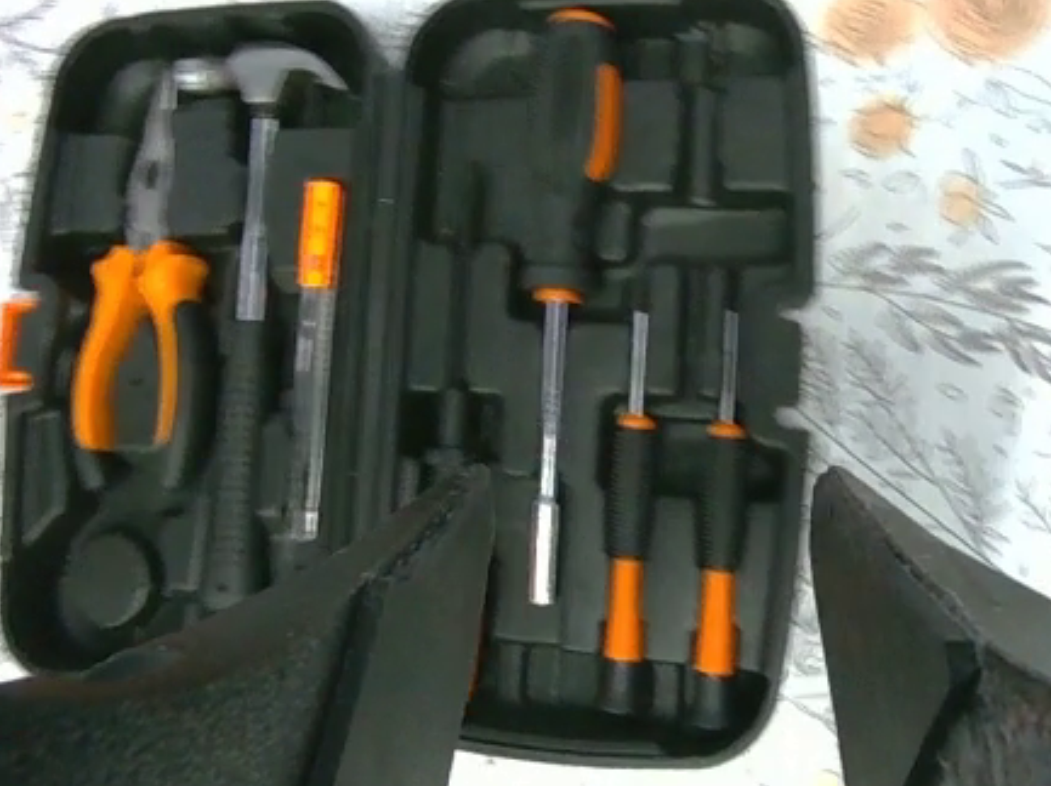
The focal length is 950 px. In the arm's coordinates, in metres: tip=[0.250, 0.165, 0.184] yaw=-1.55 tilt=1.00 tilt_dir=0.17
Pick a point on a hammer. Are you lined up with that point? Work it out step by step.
Hammer: pixel (258, 71)
Where the gripper would land, going straight down: (768, 484)
Error right in the image ≈ -0.187 m
Error up in the image ≈ 0.154 m
Image right, in the arm's axes = (cos(yaw), sin(yaw)) = (cos(-1.55), sin(-1.55)) = (0.021, -1.000)
Image up, in the arm's axes = (-sin(yaw), cos(yaw)) = (1.000, 0.021)
Move = error right · image right + error up · image up = -0.187 · (0.021, -1.000) + 0.154 · (1.000, 0.021) = (0.150, 0.190) m
New position = tip + move = (0.250, 0.165) + (0.150, 0.190) = (0.400, 0.355) m
Length of the move = √(0.150² + 0.190²) = 0.242 m
Lined up (within 0.02 m)? 0.242 ≥ 0.02, so no
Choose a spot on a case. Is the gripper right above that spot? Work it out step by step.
Case: pixel (705, 202)
Where the gripper would land, going straight down: (768, 484)
Error right in the image ≈ -0.020 m
Error up in the image ≈ 0.094 m
Image right, in the arm's axes = (cos(yaw), sin(yaw)) = (cos(-1.55), sin(-1.55)) = (0.021, -1.000)
Image up, in the arm's axes = (-sin(yaw), cos(yaw)) = (1.000, 0.021)
Move = error right · image right + error up · image up = -0.020 · (0.021, -1.000) + 0.094 · (1.000, 0.021) = (0.094, 0.022) m
New position = tip + move = (0.250, 0.165) + (0.094, 0.022) = (0.344, 0.187) m
Length of the move = √(0.094² + 0.022²) = 0.097 m
Lined up (within 0.02 m)? 0.097 ≥ 0.02, so no
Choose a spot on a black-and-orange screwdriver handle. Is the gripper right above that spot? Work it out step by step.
Black-and-orange screwdriver handle: pixel (576, 105)
Where the gripper would land, going straight down: (768, 484)
Error right in the image ≈ -0.058 m
Error up in the image ≈ 0.123 m
Image right, in the arm's axes = (cos(yaw), sin(yaw)) = (cos(-1.55), sin(-1.55)) = (0.021, -1.000)
Image up, in the arm's axes = (-sin(yaw), cos(yaw)) = (1.000, 0.021)
Move = error right · image right + error up · image up = -0.058 · (0.021, -1.000) + 0.123 · (1.000, 0.021) = (0.122, 0.061) m
New position = tip + move = (0.250, 0.165) + (0.122, 0.061) = (0.372, 0.226) m
Length of the move = √(0.122² + 0.061²) = 0.136 m
Lined up (within 0.02 m)? 0.136 ≥ 0.02, so no
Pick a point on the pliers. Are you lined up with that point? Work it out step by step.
Pliers: pixel (149, 275)
Where the gripper would land, going straight down: (768, 484)
Error right in the image ≈ -0.228 m
Error up in the image ≈ 0.078 m
Image right, in the arm's axes = (cos(yaw), sin(yaw)) = (cos(-1.55), sin(-1.55)) = (0.021, -1.000)
Image up, in the arm's axes = (-sin(yaw), cos(yaw)) = (1.000, 0.021)
Move = error right · image right + error up · image up = -0.228 · (0.021, -1.000) + 0.078 · (1.000, 0.021) = (0.073, 0.230) m
New position = tip + move = (0.250, 0.165) + (0.073, 0.230) = (0.323, 0.395) m
Length of the move = √(0.073² + 0.230²) = 0.241 m
Lined up (within 0.02 m)? 0.241 ≥ 0.02, so no
